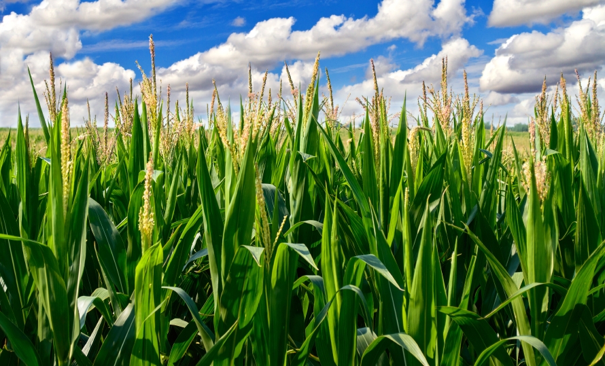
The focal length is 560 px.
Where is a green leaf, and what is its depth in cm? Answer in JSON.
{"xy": [109, 245], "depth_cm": 149.3}
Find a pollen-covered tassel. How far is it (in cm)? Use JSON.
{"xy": [65, 153], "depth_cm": 115.1}
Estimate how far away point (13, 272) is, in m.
1.44
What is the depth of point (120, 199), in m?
1.96
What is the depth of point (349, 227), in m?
1.52
